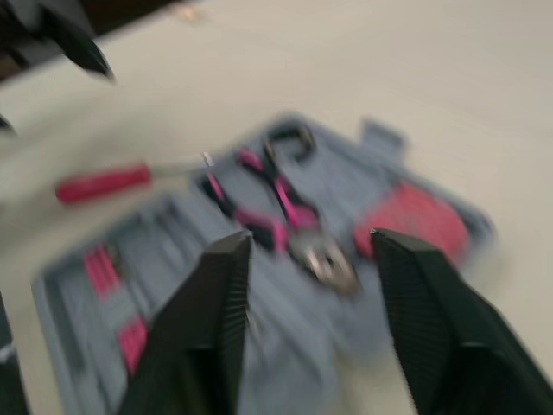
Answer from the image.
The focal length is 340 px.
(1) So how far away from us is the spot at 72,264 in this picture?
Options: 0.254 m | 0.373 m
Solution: 0.254 m
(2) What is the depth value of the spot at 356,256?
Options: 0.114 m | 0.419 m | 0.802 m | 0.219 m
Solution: 0.219 m
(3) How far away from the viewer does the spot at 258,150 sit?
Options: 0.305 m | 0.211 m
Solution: 0.305 m
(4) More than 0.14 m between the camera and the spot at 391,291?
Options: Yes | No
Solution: No
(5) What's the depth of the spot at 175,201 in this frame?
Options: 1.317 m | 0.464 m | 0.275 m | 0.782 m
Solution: 0.275 m
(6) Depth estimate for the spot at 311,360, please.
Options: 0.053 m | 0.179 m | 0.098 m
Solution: 0.179 m
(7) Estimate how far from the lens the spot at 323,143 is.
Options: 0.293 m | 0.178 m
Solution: 0.293 m
